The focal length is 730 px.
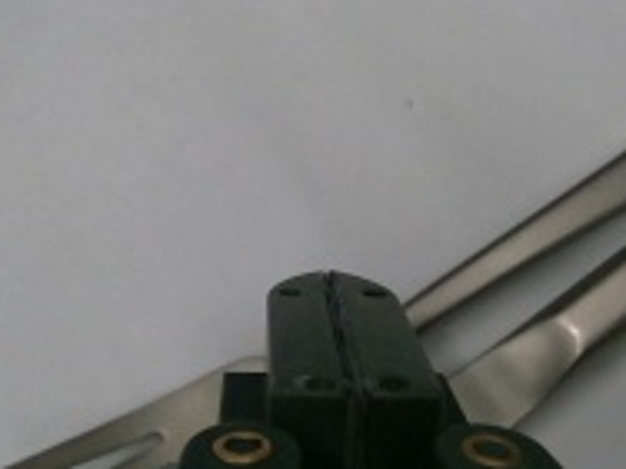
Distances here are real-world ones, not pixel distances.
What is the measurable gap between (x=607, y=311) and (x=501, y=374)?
2.0cm

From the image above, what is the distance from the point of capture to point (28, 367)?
123 mm

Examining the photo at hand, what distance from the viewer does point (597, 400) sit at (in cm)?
11.4

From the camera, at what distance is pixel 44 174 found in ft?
0.465

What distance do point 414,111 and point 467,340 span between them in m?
0.047

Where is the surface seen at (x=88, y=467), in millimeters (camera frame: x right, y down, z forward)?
(-37, 38, 114)

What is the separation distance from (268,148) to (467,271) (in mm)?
45

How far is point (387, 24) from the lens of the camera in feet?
0.498

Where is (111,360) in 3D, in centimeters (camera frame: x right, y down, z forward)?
(-3.5, 2.2, 12.2)

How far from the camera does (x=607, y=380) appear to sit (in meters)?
0.115

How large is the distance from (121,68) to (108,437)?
7.9 centimetres

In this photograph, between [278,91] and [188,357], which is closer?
[188,357]

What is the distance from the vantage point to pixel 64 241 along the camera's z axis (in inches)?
5.29

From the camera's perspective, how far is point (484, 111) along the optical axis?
14.0 cm

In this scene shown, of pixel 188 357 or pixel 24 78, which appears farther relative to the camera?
pixel 24 78

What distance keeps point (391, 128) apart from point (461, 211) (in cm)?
2.2

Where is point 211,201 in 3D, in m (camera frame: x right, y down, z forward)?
(-0.019, -0.006, 0.136)

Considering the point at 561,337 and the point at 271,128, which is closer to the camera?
the point at 561,337

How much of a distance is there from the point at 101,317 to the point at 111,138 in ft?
0.128

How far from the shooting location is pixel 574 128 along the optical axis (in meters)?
0.137

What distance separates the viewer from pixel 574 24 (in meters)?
0.147
